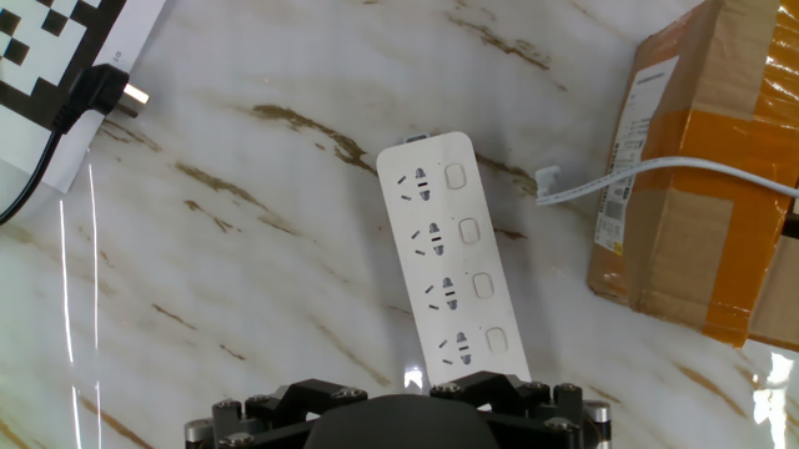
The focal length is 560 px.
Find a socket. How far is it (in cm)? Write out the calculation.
Pixel: (442, 228)
Edge pixels: (405, 276), (498, 253)
Size in the image = √((498 - 405)² + (276 - 253)²) = 96 px
Physical size ≈ 7.3 cm
Distance = focal length · physical size / size in the image = 560 · 7.3 / 96 = 42.6 cm
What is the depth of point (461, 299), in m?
0.426
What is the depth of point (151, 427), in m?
0.453
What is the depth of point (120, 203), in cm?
44.9
